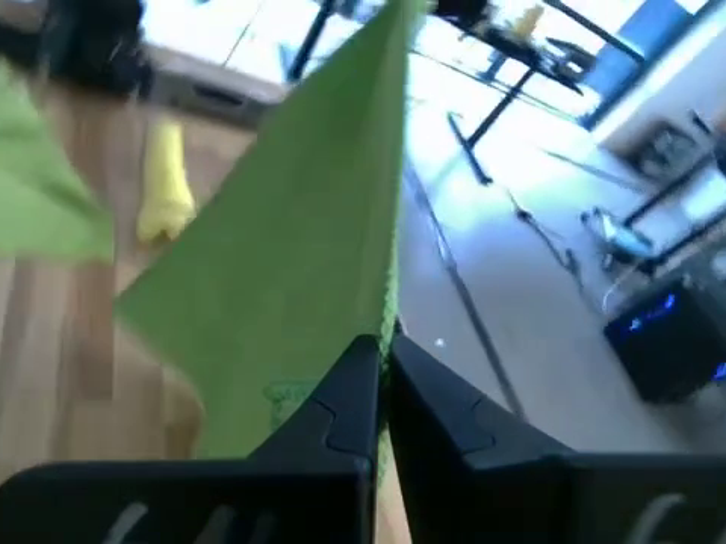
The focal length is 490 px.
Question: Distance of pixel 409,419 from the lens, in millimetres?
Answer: 82 mm

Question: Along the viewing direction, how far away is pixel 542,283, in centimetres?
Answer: 309.5 cm

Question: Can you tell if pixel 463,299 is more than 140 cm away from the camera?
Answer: yes

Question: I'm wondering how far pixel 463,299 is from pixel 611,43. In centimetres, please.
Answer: 339.6 cm

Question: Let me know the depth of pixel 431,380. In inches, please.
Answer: 3.2 in

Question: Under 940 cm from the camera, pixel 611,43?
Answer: yes

